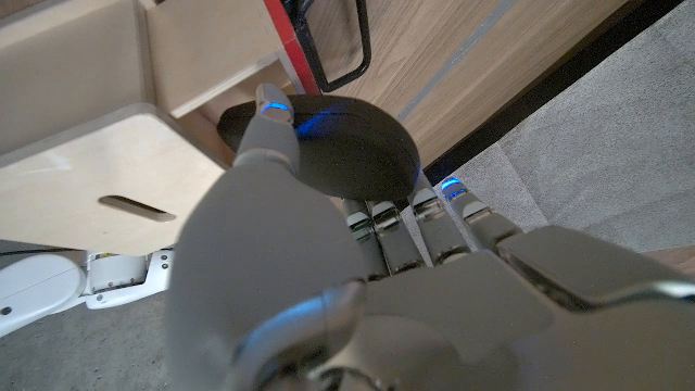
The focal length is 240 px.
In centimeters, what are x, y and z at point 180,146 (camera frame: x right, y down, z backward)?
(-10.8, -3.6, -15.4)

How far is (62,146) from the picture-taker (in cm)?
12.7

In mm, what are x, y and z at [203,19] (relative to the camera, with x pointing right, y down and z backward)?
(-96, -114, -159)

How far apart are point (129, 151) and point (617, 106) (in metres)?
0.574

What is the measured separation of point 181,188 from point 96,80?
0.246 feet

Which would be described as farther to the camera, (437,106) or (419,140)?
(419,140)

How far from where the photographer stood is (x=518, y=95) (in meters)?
0.475

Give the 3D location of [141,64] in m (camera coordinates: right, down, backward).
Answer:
(-0.127, -0.081, -0.148)

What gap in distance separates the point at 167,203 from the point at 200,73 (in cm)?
10.8

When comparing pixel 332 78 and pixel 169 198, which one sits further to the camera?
pixel 332 78

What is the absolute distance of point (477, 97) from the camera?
43.2 cm

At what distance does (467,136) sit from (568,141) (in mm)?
192

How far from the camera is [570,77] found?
416 millimetres

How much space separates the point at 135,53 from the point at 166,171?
0.222 feet

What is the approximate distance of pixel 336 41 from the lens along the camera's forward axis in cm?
24.7

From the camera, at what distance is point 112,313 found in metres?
0.681

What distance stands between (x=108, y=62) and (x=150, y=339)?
0.791 metres

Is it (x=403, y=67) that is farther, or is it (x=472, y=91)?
(x=472, y=91)

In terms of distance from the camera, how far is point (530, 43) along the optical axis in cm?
35.9

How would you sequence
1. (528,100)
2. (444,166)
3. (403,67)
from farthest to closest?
1. (444,166)
2. (528,100)
3. (403,67)

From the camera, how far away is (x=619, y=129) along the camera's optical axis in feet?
1.156

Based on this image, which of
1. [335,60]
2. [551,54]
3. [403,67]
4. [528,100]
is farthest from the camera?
[528,100]

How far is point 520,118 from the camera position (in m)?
0.470
